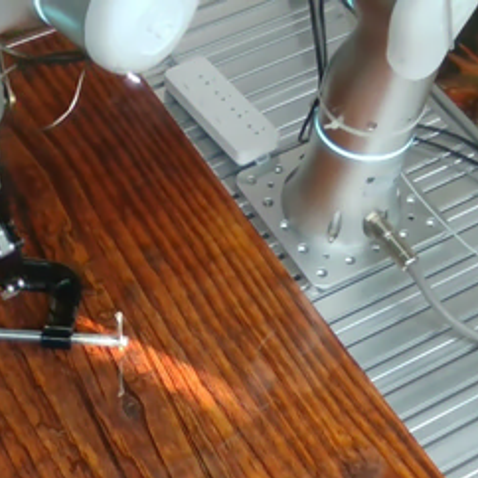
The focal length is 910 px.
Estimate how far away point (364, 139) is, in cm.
108.2
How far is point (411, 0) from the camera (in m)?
0.896
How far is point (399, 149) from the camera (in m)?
1.111
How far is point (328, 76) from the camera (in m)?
1.067
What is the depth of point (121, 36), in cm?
64.2
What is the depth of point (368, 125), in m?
1.063
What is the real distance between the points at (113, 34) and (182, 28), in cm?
6.8
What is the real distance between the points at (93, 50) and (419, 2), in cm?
40.9
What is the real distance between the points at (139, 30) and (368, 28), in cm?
41.6
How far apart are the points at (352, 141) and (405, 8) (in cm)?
20.7
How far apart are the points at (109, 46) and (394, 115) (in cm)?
51.0
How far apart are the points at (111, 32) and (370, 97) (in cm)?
48.3
